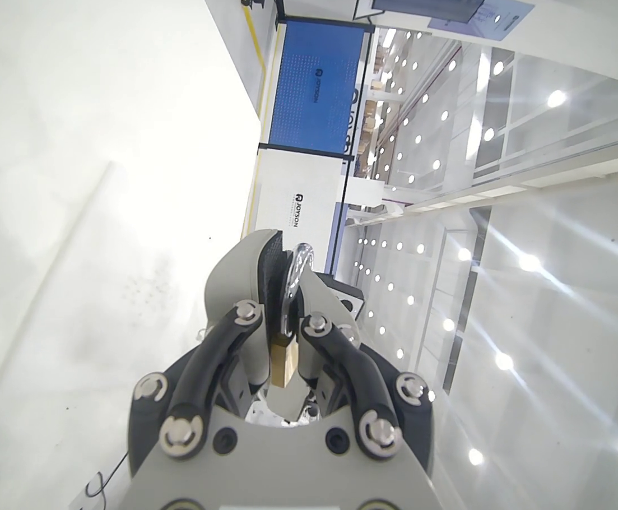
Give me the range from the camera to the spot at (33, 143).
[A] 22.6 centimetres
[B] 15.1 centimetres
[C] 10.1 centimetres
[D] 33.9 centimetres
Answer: [B] 15.1 centimetres
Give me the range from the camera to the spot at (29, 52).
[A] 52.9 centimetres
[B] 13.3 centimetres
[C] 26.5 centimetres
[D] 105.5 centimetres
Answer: [B] 13.3 centimetres
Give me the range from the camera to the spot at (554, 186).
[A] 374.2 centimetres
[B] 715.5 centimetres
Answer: [A] 374.2 centimetres
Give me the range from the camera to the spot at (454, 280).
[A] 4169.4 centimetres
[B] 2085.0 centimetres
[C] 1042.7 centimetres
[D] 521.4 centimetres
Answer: [D] 521.4 centimetres
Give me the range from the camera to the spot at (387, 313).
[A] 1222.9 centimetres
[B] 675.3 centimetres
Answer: [B] 675.3 centimetres
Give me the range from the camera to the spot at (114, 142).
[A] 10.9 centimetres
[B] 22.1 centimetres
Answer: [B] 22.1 centimetres
